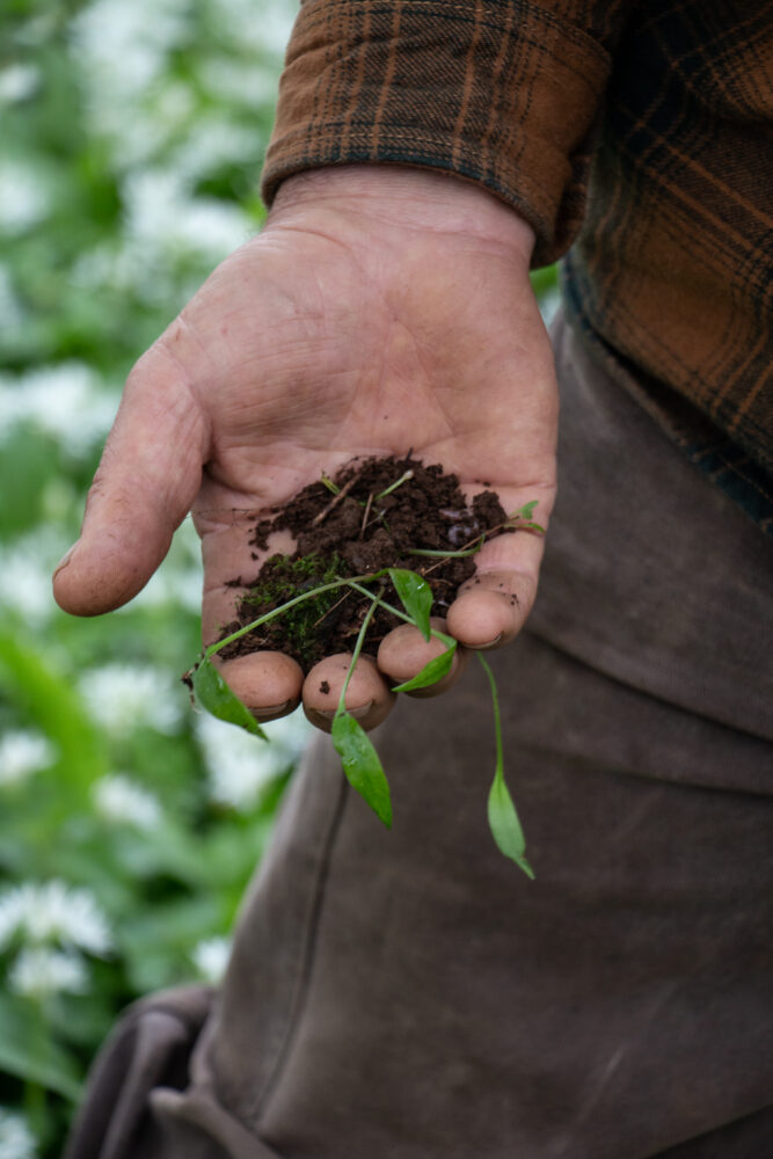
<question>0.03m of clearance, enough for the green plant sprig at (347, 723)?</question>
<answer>No</answer>
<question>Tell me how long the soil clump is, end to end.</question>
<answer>~0.086m</answer>
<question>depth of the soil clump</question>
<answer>~0.462m</answer>
